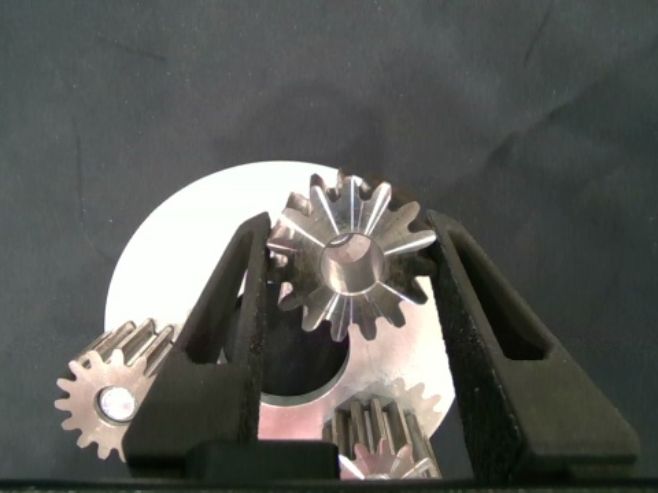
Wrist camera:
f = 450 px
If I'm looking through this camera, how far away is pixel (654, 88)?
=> Pixel (654, 88) is at a depth of 15.7 cm.
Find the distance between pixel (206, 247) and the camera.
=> The camera sees pixel (206, 247) at a depth of 16.0 cm.
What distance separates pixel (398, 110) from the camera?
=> Measured from the camera, pixel (398, 110) is 15.8 cm away.
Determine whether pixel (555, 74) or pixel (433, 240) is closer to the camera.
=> Comparing how far pixel (555, 74) and pixel (433, 240) are from the camera, the nearer is pixel (433, 240).
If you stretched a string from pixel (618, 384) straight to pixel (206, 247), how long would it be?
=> Pixel (618, 384) and pixel (206, 247) are 16.8 cm apart.
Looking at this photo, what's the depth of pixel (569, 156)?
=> The distance between the lens and pixel (569, 156) is 16.1 cm.
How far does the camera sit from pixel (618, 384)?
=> In camera coordinates, pixel (618, 384) has a depth of 17.9 cm.
